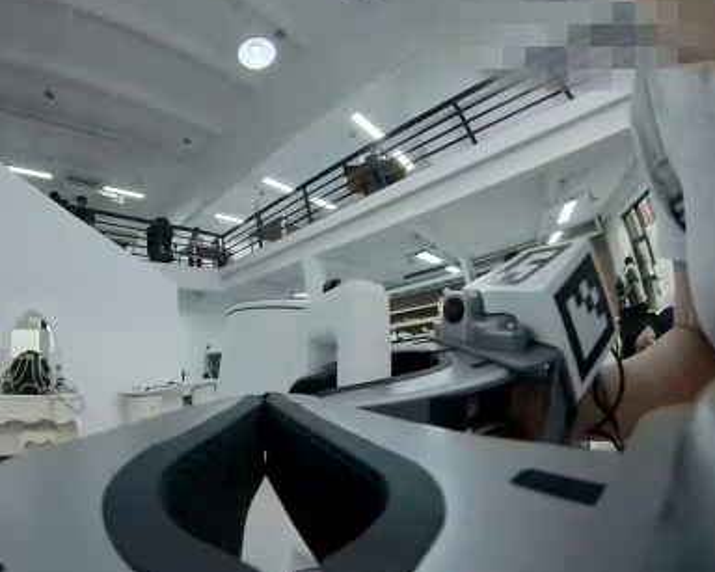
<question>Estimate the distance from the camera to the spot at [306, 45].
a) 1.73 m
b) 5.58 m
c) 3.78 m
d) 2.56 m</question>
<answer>c) 3.78 m</answer>
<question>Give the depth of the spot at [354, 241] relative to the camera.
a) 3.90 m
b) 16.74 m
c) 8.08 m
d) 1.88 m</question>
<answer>a) 3.90 m</answer>
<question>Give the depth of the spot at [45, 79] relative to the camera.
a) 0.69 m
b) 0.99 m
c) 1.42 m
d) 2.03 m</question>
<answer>d) 2.03 m</answer>
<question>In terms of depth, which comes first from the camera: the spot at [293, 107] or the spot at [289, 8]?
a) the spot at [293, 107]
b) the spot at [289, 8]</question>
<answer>b) the spot at [289, 8]</answer>
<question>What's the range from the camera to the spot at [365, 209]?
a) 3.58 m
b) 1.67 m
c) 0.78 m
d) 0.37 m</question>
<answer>a) 3.58 m</answer>
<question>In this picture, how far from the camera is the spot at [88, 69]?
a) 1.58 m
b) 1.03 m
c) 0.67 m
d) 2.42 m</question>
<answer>d) 2.42 m</answer>
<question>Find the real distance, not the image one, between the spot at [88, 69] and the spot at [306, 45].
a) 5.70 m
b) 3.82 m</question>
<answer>b) 3.82 m</answer>
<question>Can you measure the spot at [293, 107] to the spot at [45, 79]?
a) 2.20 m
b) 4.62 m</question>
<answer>b) 4.62 m</answer>
